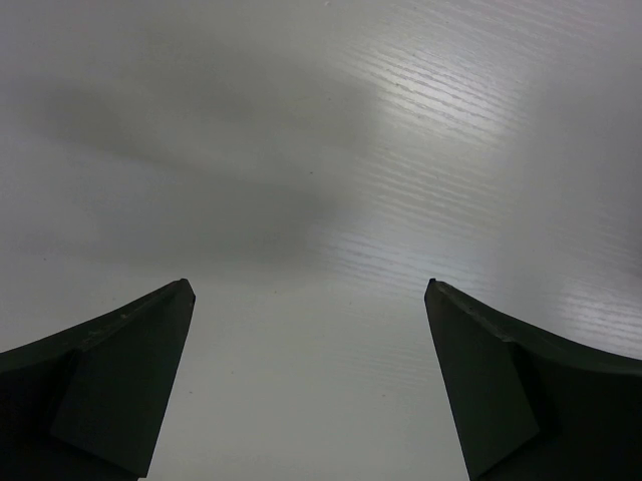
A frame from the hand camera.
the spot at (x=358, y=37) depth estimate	0.168 m.
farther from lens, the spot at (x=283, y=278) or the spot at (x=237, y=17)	The spot at (x=283, y=278).
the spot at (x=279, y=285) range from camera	0.221 m.
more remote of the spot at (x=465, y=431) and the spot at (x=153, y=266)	The spot at (x=153, y=266).
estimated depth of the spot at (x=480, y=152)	0.192 m.
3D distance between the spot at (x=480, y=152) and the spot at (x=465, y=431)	0.132 m.
